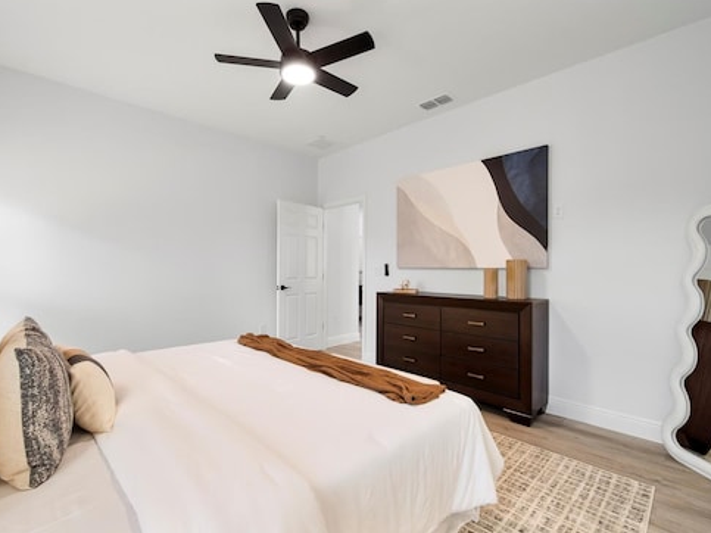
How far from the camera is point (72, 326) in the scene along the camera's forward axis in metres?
3.10

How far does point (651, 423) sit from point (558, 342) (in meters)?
0.76

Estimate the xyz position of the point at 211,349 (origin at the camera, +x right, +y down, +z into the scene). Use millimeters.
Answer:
(-1026, 590, 2458)

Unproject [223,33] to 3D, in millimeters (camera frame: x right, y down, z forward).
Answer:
(-913, -1595, 2401)

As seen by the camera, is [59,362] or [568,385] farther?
[568,385]

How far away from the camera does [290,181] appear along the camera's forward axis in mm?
4884

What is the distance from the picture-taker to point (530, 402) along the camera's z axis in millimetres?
2738

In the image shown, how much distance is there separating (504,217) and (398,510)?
2.73 m

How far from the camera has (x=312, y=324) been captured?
16.6 feet

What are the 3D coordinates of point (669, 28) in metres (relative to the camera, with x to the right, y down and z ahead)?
(2.11, -1.61, 2.52)

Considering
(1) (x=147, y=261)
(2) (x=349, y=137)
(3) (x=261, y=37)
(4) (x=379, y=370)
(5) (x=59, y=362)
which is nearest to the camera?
(5) (x=59, y=362)

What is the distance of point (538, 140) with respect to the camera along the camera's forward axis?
3154mm

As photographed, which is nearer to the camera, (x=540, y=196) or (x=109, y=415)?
(x=109, y=415)

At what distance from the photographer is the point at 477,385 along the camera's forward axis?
2998 millimetres

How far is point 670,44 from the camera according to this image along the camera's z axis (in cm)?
255

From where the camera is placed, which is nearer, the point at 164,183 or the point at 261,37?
the point at 261,37

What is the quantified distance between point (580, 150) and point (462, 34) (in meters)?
1.34

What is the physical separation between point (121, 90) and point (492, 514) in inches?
167

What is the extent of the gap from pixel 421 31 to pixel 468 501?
9.03 feet

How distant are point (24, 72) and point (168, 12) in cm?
174

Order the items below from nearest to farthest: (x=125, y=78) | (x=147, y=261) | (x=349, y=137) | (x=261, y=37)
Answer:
(x=261, y=37), (x=125, y=78), (x=147, y=261), (x=349, y=137)

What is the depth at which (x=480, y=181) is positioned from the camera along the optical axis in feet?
11.4

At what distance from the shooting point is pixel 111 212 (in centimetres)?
334
